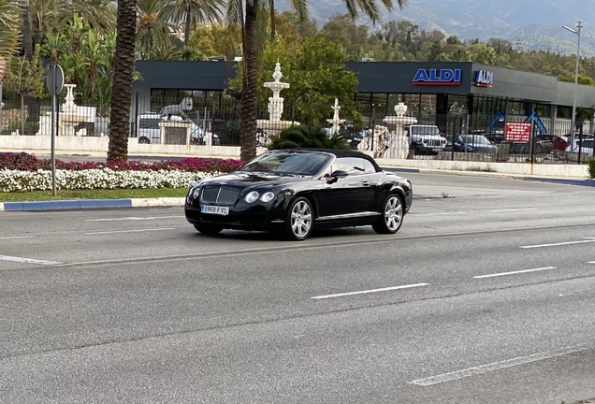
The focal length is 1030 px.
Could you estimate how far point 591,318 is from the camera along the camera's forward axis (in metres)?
9.86

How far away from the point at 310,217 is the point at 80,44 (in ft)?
202

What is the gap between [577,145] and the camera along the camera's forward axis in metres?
49.2

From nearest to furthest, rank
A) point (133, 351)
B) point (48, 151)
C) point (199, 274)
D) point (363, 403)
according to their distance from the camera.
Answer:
point (363, 403), point (133, 351), point (199, 274), point (48, 151)

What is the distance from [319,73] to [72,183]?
44.5 m

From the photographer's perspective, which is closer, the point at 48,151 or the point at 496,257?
the point at 496,257

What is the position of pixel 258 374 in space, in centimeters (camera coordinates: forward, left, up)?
(699, 26, -117)

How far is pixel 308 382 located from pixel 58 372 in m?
1.65

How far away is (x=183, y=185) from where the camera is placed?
25438 mm

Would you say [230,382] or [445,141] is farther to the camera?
[445,141]

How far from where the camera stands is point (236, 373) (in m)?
6.98

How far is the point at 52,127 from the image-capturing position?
21109 mm

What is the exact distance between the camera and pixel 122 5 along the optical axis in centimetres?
2541

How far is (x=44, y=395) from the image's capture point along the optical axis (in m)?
6.23

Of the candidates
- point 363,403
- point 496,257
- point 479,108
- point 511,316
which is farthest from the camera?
point 479,108

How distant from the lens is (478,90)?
6900 cm

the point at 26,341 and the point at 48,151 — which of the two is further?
the point at 48,151

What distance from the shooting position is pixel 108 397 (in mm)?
6227

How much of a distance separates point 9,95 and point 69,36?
10692mm

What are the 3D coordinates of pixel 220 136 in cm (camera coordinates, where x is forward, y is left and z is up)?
(5003, 375, 320)

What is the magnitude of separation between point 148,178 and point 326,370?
1789 cm

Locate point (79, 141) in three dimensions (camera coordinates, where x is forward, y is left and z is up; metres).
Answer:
(48.16, 10.21, 2.82)

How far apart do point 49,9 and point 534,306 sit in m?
59.6
